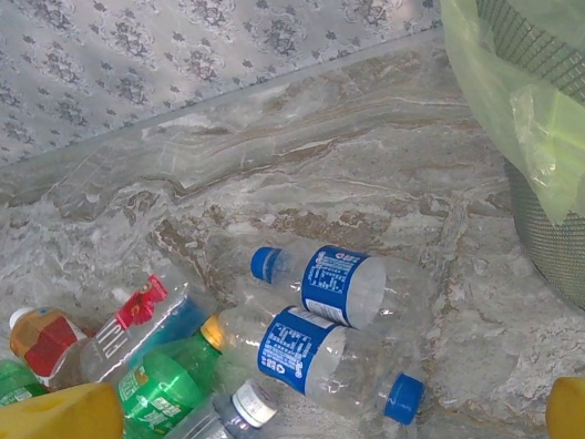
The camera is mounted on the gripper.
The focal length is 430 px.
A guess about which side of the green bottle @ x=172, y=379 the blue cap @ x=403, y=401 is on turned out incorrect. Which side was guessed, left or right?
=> left
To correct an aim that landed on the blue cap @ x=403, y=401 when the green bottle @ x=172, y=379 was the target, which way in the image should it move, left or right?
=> left
